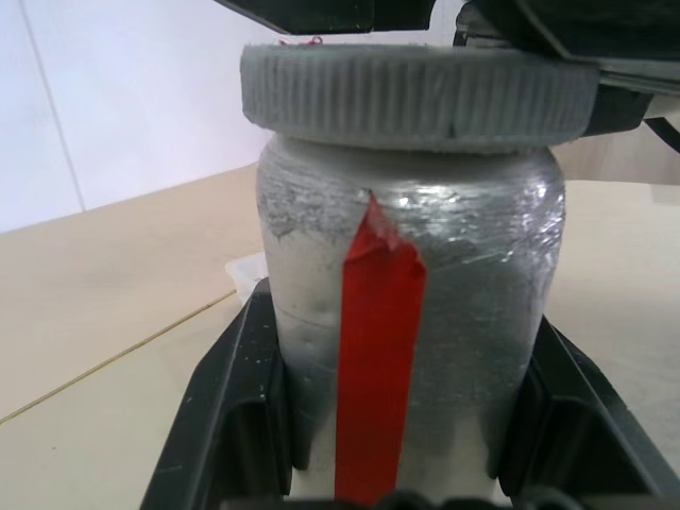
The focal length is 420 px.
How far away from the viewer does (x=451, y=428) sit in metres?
0.06

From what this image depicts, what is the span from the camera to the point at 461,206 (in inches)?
2.14

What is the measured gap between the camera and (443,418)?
0.06m

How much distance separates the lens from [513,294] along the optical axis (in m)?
0.06

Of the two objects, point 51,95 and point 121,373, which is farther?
point 51,95

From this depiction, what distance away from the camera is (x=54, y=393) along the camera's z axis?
0.22m

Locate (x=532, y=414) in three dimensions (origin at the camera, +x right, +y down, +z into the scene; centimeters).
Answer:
(2.8, 2.3, 6.2)

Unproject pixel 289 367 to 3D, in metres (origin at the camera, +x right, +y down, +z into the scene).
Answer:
(-0.008, 0.017, 0.064)

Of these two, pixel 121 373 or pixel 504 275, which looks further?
pixel 121 373

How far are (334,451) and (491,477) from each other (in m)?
0.03

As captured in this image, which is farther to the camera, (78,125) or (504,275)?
(78,125)

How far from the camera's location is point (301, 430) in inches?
2.66

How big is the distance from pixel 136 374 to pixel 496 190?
229mm

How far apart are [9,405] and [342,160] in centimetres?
24.4

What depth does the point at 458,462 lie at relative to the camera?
6.5 centimetres

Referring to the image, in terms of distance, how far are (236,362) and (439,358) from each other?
1.17 inches

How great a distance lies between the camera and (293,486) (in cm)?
7.4
